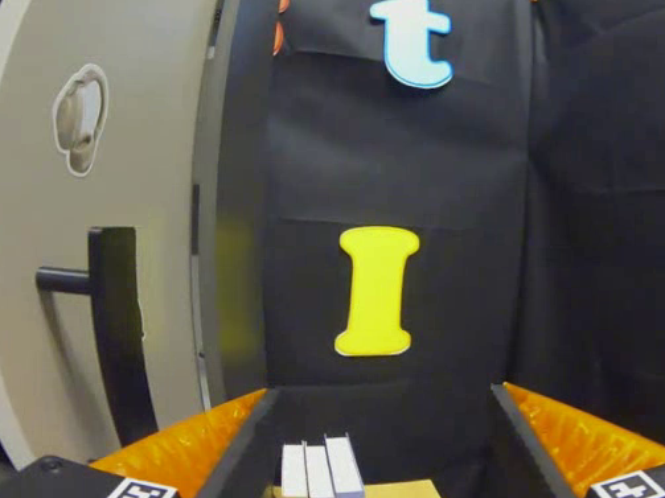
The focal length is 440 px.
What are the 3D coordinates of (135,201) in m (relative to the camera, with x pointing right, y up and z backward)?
(-0.125, 0.030, -0.244)

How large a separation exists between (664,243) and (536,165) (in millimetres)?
423

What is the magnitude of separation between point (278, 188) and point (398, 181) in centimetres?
25.5

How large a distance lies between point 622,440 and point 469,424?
41.07 inches

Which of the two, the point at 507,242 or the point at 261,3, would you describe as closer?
the point at 261,3

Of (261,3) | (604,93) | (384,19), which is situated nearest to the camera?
(261,3)

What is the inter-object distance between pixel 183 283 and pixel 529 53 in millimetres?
1043

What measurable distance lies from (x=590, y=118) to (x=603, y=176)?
0.498 feet

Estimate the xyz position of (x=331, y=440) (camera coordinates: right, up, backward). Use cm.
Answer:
(-1.1, -33.3, -58.6)

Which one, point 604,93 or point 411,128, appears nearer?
point 604,93

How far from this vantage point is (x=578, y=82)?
736mm

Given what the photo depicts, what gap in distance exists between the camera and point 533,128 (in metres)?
0.895

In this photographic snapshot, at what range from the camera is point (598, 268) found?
69.4 cm

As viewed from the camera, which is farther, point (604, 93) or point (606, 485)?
point (604, 93)

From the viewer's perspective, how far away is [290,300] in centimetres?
87.2

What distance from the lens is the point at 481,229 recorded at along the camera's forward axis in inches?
36.19

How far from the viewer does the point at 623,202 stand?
0.631 meters

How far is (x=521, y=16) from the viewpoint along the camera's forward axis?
0.895 m

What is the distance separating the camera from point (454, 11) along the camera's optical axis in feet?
2.886

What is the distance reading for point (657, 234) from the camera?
0.550 m

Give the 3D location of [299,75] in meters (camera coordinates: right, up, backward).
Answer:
(-0.079, 0.417, -0.834)

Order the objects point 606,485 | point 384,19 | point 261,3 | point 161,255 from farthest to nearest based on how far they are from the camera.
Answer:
point 384,19 → point 261,3 → point 161,255 → point 606,485

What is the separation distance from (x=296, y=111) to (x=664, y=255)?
0.774 m
